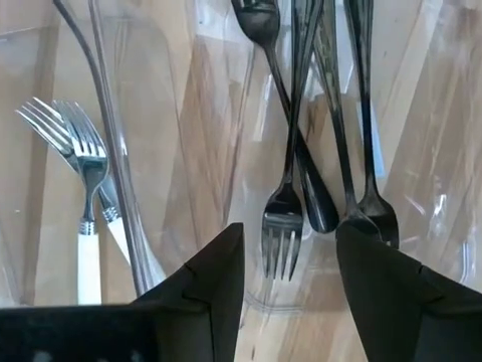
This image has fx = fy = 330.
> With x set to the fork at (283, 219)'s center column, would img[:, :x] contain the white handle at (88, 269)'s center?
yes
> A lid slides in horizontally and hides the white handle at (88, 269) only after hiding the fork at (283, 219). From which side of the image does it enter: left or right?
right
